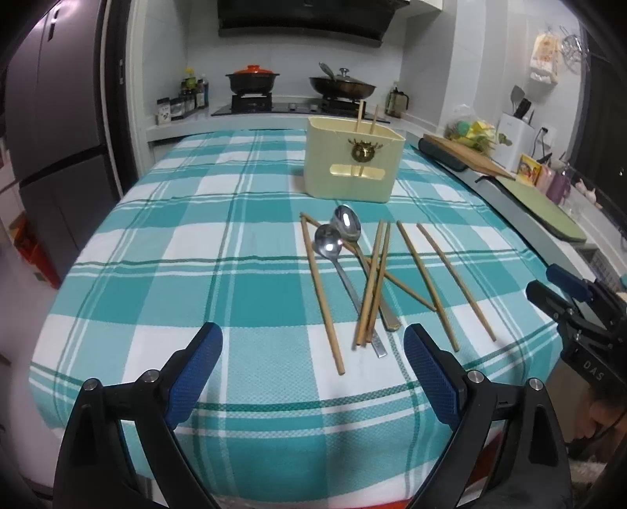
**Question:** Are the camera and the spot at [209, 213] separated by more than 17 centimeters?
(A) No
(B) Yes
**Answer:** (B) Yes

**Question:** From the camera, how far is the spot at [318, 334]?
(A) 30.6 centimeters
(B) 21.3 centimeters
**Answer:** (B) 21.3 centimeters

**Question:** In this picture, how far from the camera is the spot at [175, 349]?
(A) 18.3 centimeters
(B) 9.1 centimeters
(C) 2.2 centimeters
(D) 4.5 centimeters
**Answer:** (A) 18.3 centimeters

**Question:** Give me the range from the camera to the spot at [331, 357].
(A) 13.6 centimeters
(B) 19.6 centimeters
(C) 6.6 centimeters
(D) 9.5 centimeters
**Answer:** (B) 19.6 centimeters

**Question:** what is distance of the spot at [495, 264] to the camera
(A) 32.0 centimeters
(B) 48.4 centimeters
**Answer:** (A) 32.0 centimeters

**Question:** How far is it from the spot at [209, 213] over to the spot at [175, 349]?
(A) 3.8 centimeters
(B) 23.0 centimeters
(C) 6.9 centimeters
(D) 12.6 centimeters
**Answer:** (B) 23.0 centimeters

